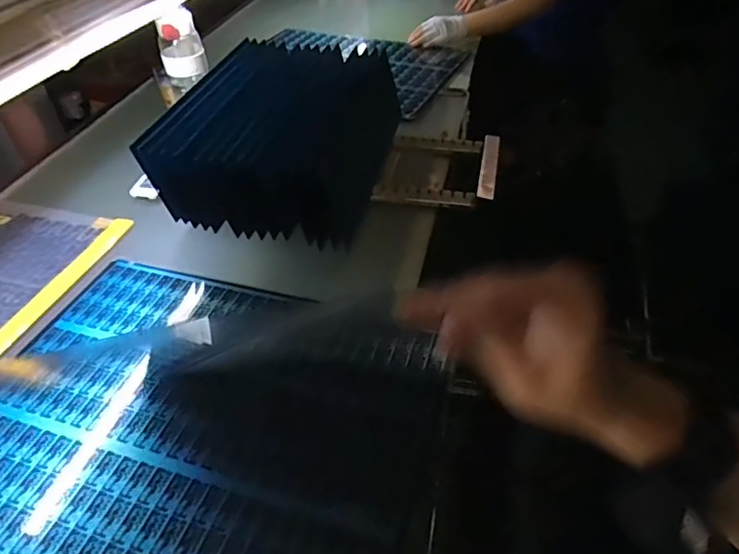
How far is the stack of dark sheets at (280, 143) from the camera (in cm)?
88.7
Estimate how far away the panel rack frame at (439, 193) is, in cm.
92.9
